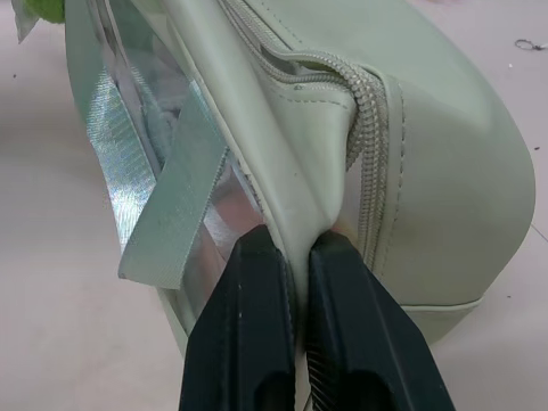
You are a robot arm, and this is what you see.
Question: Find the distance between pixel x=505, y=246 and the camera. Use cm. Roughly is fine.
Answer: 12 centimeters from the camera.

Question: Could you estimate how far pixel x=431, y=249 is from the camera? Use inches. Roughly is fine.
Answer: 5 inches from the camera.

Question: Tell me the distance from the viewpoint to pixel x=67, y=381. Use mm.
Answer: I'd say 187 millimeters.

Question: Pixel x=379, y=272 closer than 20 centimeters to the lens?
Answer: yes

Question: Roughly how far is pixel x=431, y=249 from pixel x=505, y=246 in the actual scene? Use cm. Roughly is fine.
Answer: Roughly 2 centimeters.

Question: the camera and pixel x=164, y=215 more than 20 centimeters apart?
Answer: no

